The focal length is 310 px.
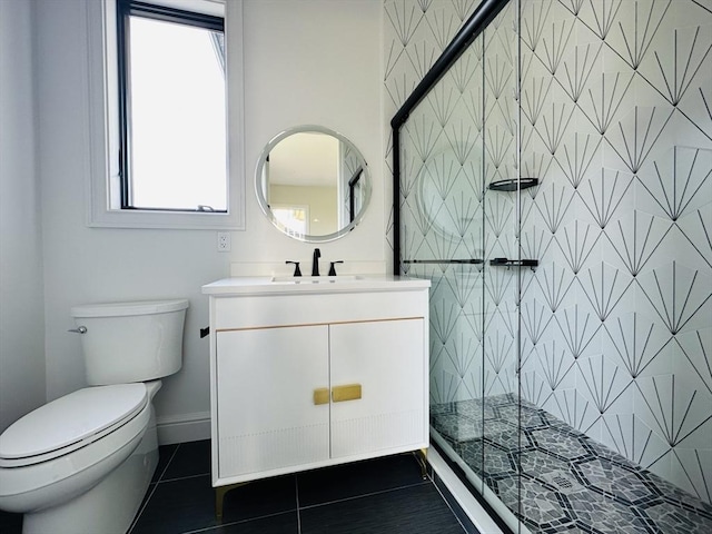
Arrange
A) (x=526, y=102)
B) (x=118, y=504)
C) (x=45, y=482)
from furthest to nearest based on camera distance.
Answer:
(x=526, y=102), (x=118, y=504), (x=45, y=482)

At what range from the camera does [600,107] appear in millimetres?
1498

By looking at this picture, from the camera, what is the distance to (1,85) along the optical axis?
123 centimetres

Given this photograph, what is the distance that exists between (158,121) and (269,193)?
28.3 inches

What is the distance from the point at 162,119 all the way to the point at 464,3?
1.70 metres

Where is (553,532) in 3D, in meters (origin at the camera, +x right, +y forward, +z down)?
(0.66, 1.03, 0.89)

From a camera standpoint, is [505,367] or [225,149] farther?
[225,149]

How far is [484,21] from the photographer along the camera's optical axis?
3.62ft

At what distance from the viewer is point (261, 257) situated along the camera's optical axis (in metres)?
1.73

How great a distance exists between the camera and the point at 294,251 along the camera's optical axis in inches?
69.9

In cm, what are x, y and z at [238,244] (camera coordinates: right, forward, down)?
(-65, 170, -13)

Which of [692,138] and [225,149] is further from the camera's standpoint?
[225,149]

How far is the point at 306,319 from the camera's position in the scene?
1.17 meters

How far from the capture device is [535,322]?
1.78 meters

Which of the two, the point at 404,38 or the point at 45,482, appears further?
the point at 404,38

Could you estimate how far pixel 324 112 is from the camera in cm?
182

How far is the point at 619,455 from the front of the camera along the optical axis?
4.70 ft

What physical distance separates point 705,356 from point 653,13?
1.31 meters

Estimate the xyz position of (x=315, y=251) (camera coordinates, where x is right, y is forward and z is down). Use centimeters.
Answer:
(-22, 169, -8)

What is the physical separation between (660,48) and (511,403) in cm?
150

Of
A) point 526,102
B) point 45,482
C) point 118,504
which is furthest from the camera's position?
point 526,102

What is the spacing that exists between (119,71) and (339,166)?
127 cm

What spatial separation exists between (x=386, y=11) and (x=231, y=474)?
8.26 ft
